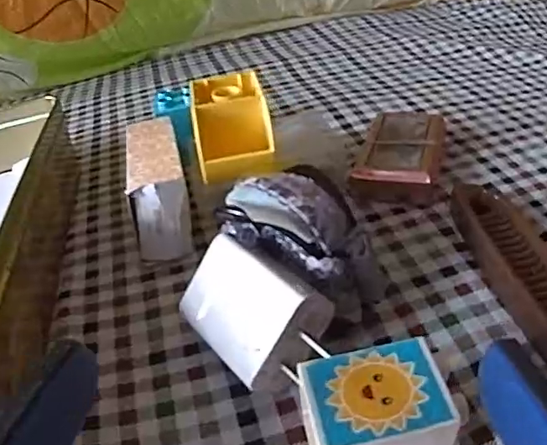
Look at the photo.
Tell me the distance between the camera and the spot at pixel (288, 442).
A) 26.3 cm
B) 15.2 cm
B) 15.2 cm
what depth is the spot at pixel (313, 244) at
A) 17.3 cm
B) 8.3 cm
C) 4.0 cm
A) 17.3 cm
how far away is the spot at pixel (172, 41) from the camera in this shot
A) 47.0 cm
B) 85.3 cm
A) 47.0 cm
How far is the spot at pixel (205, 149) away from the spot at pixel (393, 285)?
A) 19.7 cm
B) 9.4 cm
C) 4.5 cm
B) 9.4 cm
what is distance of the spot at pixel (393, 285) to the camera
A) 51.9 cm
B) 82.9 cm
C) 20.3 cm
D) 32.5 cm
C) 20.3 cm
I'm checking: the spot at pixel (7, 425) further than 17 cm from the camera?
A) Yes
B) No
B) No
What's the camera's distance to the spot at pixel (466, 374)?
A) 9.3 cm
B) 16.2 cm
B) 16.2 cm
How much distance separates the camera from the spot at pixel (205, 149)?
A) 11.2 cm
B) 38.3 cm
C) 70.9 cm
D) 20.7 cm
D) 20.7 cm
